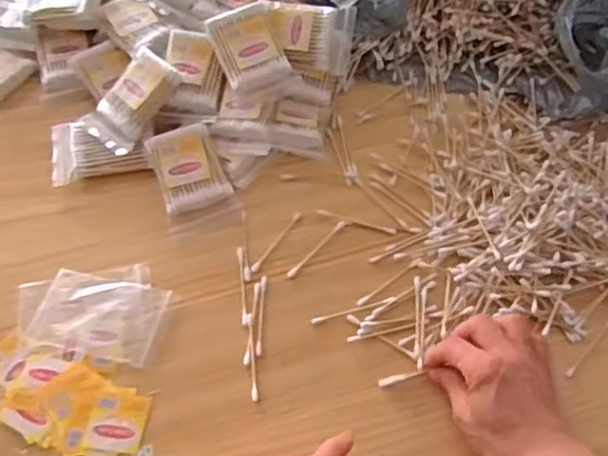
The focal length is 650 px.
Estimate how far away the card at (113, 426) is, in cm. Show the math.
Opposite edges: (126, 388), (109, 453)
Actual size ≈ 4.7 cm
Size in the image = √((126 - 109)² + (453 - 388)²) = 67 px
Depth = focal length × actual size / size in the image = 650 × 4.7 / 67 = 45.6 cm
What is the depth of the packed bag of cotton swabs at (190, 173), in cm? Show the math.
Opposite edges: (168, 131), (197, 215)
Actual size ≈ 7.5 cm
Size in the image = √((197 - 168)² + (215 - 131)²) = 89 px
Depth = focal length × actual size / size in the image = 650 × 7.5 / 89 = 54.8 cm
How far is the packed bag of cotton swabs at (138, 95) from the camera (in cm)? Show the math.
Opposite edges: (168, 62), (103, 144)
Actual size ≈ 9.0 cm
Size in the image = √((168 - 103)² + (144 - 62)²) = 105 px
Depth = focal length × actual size / size in the image = 650 × 9.0 / 105 = 55.7 cm
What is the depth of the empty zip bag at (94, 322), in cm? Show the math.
Opposite edges: (18, 319), (165, 318)
Actual size ≈ 11.1 cm
Size in the image = √((165 - 18)² + (319 - 318)²) = 147 px
Depth = focal length × actual size / size in the image = 650 × 11.1 / 147 = 49.1 cm
